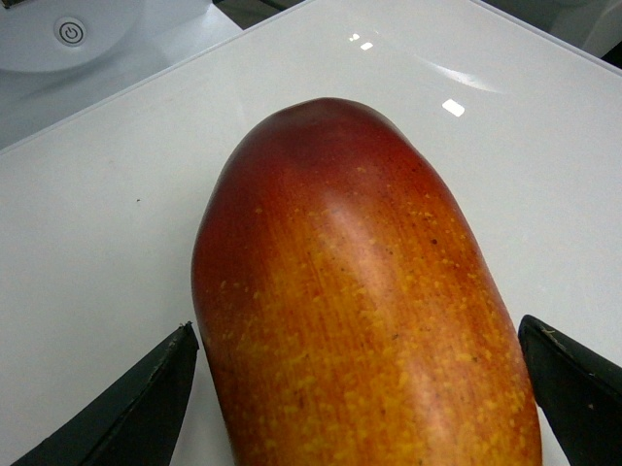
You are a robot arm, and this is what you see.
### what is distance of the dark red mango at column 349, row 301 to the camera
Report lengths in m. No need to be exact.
About 0.06m

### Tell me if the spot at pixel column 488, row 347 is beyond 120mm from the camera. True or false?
False

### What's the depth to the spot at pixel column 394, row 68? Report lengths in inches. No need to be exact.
About 7in

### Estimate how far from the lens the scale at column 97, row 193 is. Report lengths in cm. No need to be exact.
About 16cm

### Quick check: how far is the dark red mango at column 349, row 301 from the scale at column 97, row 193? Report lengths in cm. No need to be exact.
About 14cm

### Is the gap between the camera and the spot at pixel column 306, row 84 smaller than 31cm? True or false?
True

